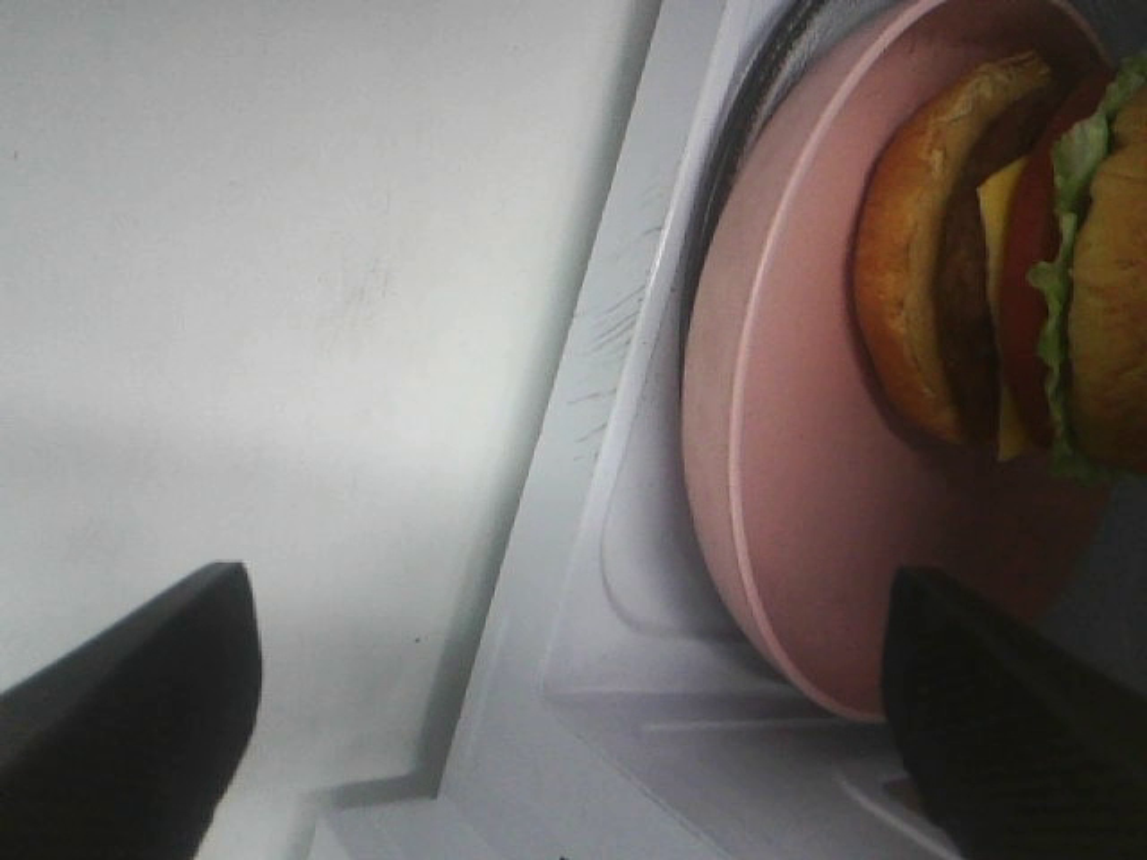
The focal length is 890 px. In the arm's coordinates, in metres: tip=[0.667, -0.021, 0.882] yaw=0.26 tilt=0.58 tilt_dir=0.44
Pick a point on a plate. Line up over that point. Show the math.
Plate: pixel (807, 466)
Where the gripper would land: (285, 405)
Gap right in the picture ~ 0.129 m
Gap up in the picture ~ -0.024 m
Picture right, in the arm's axes = (cos(yaw), sin(yaw)) = (cos(0.26), sin(0.26)) = (0.966, 0.257)
Picture up, in the arm's axes = (-sin(yaw), cos(yaw)) = (-0.257, 0.966)
Move = gap right * picture right + gap up * picture up = 0.129 * (0.966, 0.257) + (-0.024) * (-0.257, 0.966) = (0.131, 0.010) m
Target = tip + move = (0.667, -0.021) + (0.131, 0.010) = (0.798, -0.011) m
Length of the move = sqrt(0.131**2 + 0.010**2) = 0.131 m
Lined up before moving (within 0.02 m)? 0.131 >= 0.02, so no
